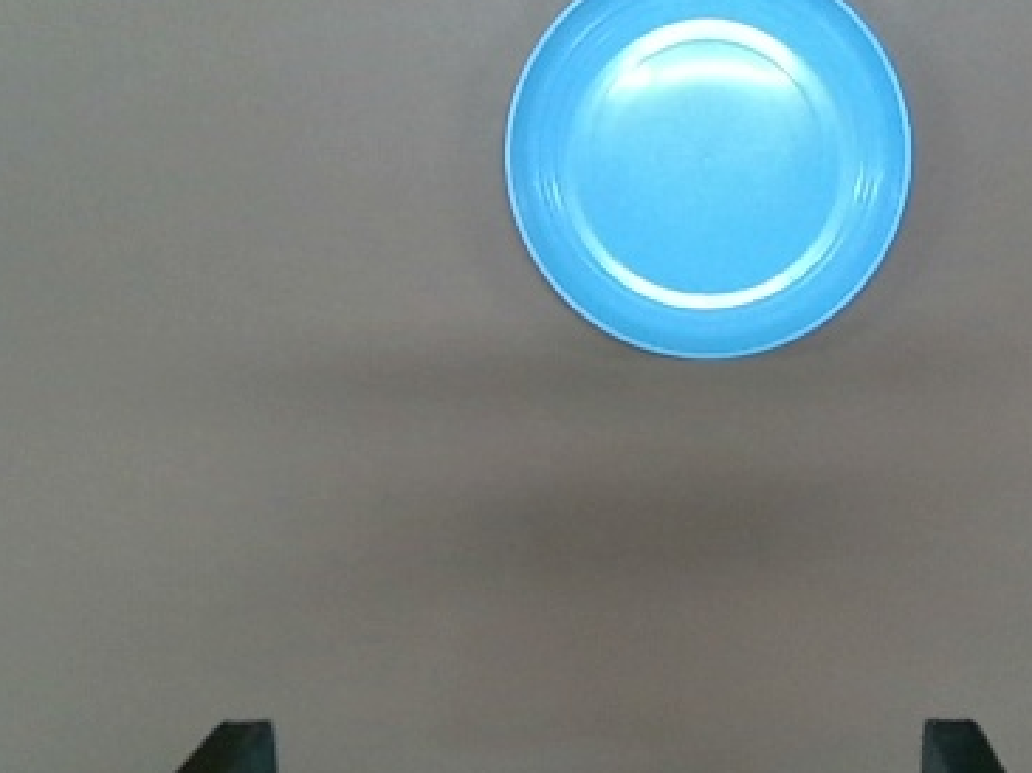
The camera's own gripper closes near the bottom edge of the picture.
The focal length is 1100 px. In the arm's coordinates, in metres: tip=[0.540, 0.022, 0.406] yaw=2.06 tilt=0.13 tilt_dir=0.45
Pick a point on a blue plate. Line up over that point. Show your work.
Blue plate: at (709, 142)
Spot straight below the gripper: (654, 278)
Error right in the picture ≈ 0.029 m
Error up in the picture ≈ 0.067 m
Picture right, in the arm's axes = (cos(yaw), sin(yaw)) = (cos(2.06), sin(2.06)) = (-0.470, 0.883)
Picture up, in the arm's axes = (-sin(yaw), cos(yaw)) = (-0.883, -0.470)
Move = error right * picture right + error up * picture up = 0.029 * (-0.470, 0.883) + 0.067 * (-0.883, -0.470) = (-0.073, -0.006) m
Goal = tip + move = (0.540, 0.022) + (-0.073, -0.006) = (0.467, 0.016) m
Distance to move = sqrt((-0.073)^2 + (-0.006)^2) = 0.073 m
Lined up before the move (within 0.02 m)? 0.073 >= 0.02, so no
